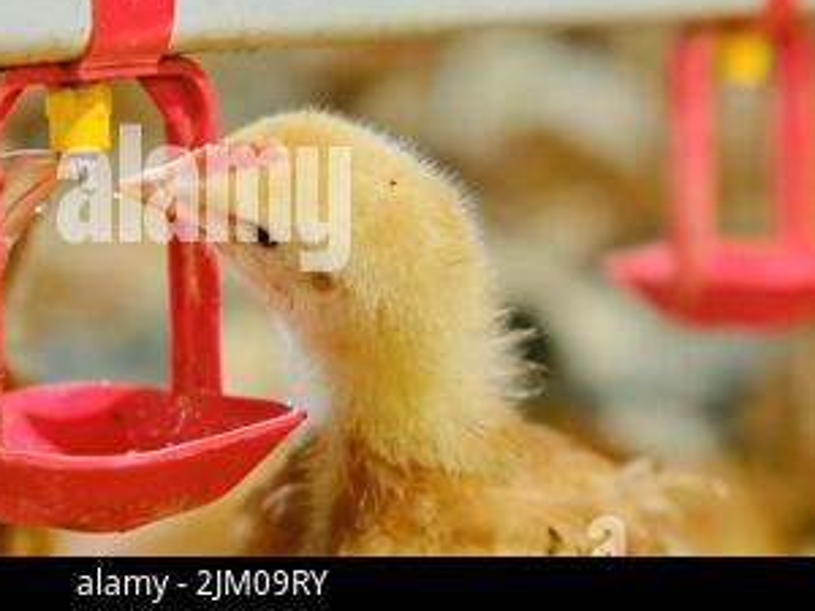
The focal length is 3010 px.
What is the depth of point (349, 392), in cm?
62.0
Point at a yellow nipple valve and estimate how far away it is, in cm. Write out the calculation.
Location: (80, 128)
Edges: (80, 85), (85, 188)
Apparent size = √((85 − 80)² + (188 − 85)²) = 103 px
Real size ≈ 1.8 cm
Depth = focal length × real size / apparent size = 3010 × 1.8 / 103 = 52.6 cm
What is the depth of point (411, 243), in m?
0.60
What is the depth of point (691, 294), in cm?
69.6
